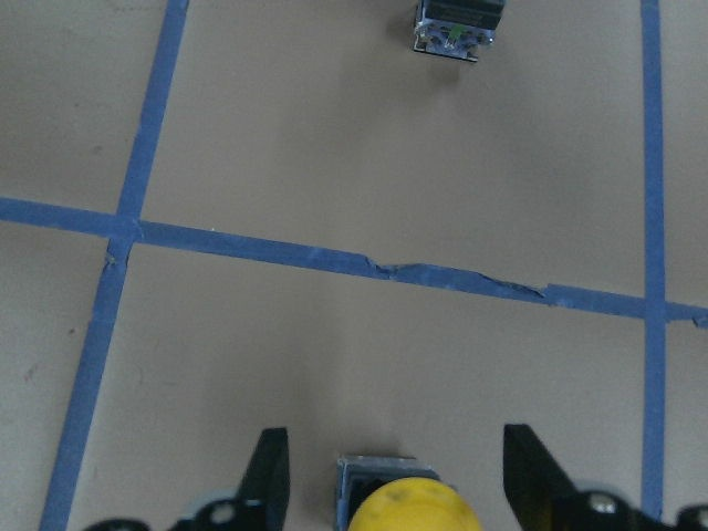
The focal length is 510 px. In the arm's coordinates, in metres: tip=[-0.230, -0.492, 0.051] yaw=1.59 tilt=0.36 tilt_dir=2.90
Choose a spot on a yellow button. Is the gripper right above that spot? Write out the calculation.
Yellow button: pixel (409, 503)
Spot straight below the gripper: (374, 441)
Gap right in the image ≈ -0.001 m
Gap up in the image ≈ -0.010 m
Image right, in the arm's axes = (cos(yaw), sin(yaw)) = (cos(1.59), sin(1.59)) = (-0.019, 1.000)
Image up, in the arm's axes = (-sin(yaw), cos(yaw)) = (-1.000, -0.019)
Move = gap right × image right + gap up × image up = -0.001 × (-0.019, 1.000) + (-0.010) × (-1.000, -0.019) = (0.010, -0.001) m
New position = tip + move = (-0.230, -0.492) + (0.010, -0.001) = (-0.220, -0.493) m
Length of the move = √(0.010² + (-0.001)²) = 0.010 m
Lined up (within 0.02 m)? 0.010 < 0.02, so yes
